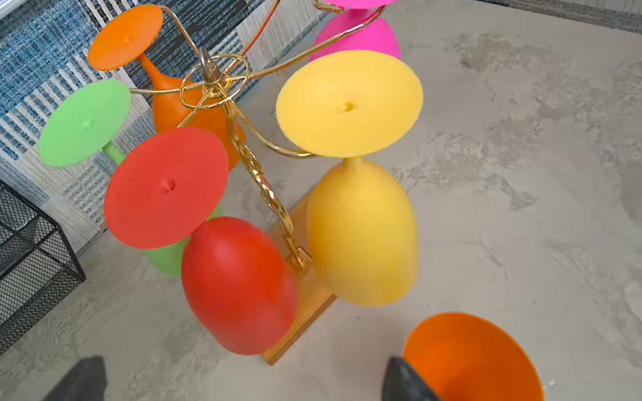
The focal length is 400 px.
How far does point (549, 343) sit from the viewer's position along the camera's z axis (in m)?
0.470

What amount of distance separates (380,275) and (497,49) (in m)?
0.527

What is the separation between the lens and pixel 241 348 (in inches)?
12.50

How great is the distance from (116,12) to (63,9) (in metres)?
0.077

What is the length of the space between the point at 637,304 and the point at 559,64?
0.329 m

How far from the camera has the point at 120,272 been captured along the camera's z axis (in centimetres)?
60.4

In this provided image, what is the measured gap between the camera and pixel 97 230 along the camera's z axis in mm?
667

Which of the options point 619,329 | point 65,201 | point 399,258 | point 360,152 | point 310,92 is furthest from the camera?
point 65,201

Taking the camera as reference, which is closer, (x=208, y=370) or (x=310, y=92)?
(x=310, y=92)

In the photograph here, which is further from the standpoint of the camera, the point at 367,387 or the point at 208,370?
the point at 208,370

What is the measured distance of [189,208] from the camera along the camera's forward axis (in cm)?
20.3

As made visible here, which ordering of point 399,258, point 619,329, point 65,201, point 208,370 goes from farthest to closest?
1. point 65,201
2. point 208,370
3. point 619,329
4. point 399,258

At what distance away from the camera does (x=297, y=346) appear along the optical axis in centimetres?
50.4

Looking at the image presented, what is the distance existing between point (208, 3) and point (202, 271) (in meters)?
0.531

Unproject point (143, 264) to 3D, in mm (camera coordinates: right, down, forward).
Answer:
(-283, 95, 605)

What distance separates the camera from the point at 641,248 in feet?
1.646

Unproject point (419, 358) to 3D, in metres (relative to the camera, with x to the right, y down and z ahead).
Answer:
(0.071, 0.112, 0.348)

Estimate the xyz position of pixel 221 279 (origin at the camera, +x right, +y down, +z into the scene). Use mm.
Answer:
(-68, 48, 263)

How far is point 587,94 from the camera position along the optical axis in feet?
2.001

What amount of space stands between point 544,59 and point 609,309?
0.349 meters

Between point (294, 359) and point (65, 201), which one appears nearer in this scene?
point (294, 359)

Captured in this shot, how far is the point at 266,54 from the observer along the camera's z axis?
78.6 centimetres

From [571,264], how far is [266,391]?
1.177 feet
